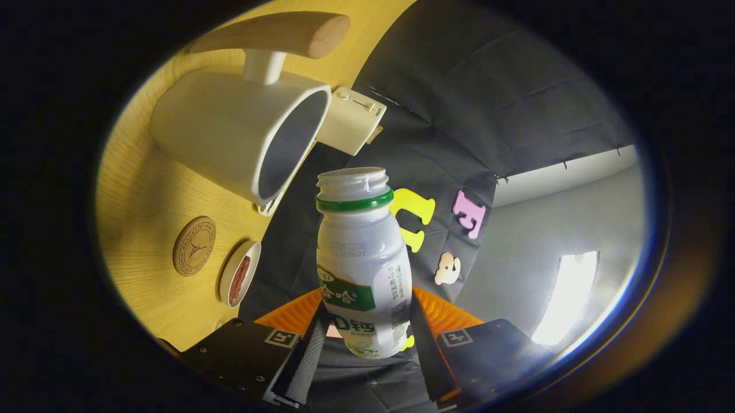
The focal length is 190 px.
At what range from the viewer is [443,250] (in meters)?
1.187

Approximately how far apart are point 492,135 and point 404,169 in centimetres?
78.8

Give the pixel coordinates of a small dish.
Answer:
(239, 280)

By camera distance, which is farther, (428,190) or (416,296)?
(428,190)

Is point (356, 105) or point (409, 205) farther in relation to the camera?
point (409, 205)

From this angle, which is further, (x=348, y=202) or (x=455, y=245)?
(x=455, y=245)

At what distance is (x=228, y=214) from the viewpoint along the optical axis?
0.267 m

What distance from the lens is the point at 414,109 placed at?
3.683ft

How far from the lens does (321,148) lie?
2.995 ft

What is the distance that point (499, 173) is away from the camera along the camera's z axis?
149.2cm

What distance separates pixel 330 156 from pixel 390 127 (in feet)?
1.586

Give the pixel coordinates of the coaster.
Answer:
(194, 246)

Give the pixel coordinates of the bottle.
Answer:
[363, 269]

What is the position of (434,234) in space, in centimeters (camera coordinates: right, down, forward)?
(40.6, 15.2, 116.5)

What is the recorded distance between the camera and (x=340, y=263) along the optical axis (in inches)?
3.39

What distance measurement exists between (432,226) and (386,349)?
44.26 inches

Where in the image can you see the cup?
(241,135)

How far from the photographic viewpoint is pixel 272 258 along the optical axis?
2.458ft

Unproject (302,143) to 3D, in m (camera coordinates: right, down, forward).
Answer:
(-0.057, -0.067, 0.139)

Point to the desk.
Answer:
[143,201]

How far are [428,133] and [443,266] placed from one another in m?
1.098

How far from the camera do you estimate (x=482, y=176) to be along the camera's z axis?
1.472 metres
